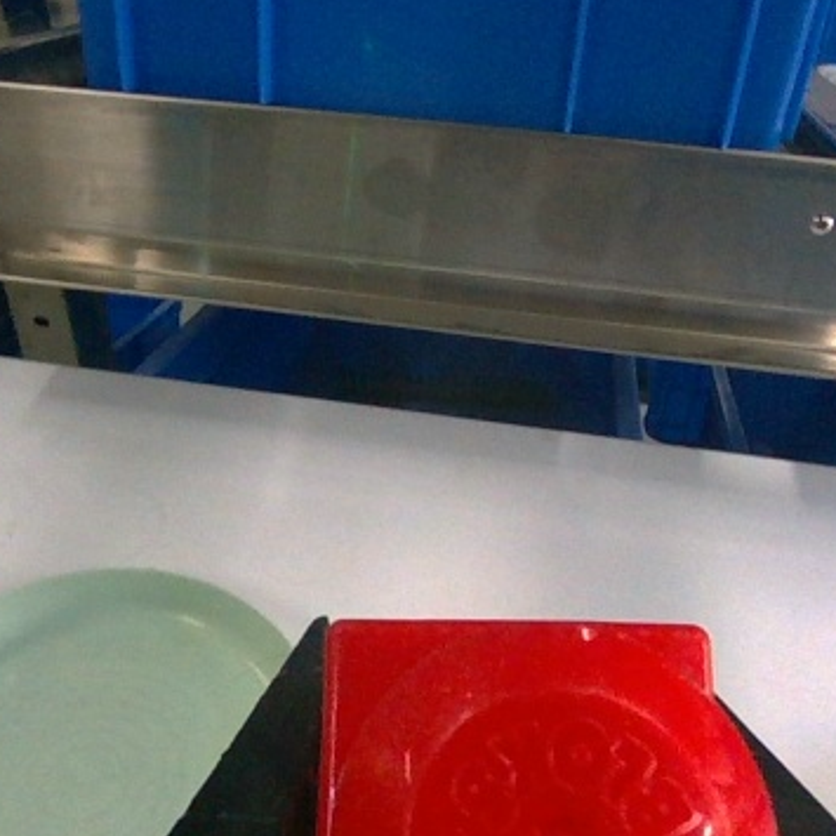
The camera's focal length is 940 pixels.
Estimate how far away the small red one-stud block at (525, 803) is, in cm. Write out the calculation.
Actual span ~ 3.2 cm
Opposite edges: (319, 803), (771, 803)
Span in pixels = 771 - 319 = 452 px
Distance = focal length * actual span / span in pixels = 940 * 3.2 / 452 = 6.7 cm
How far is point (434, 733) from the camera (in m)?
0.068
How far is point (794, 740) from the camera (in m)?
0.381
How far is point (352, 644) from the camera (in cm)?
7.8
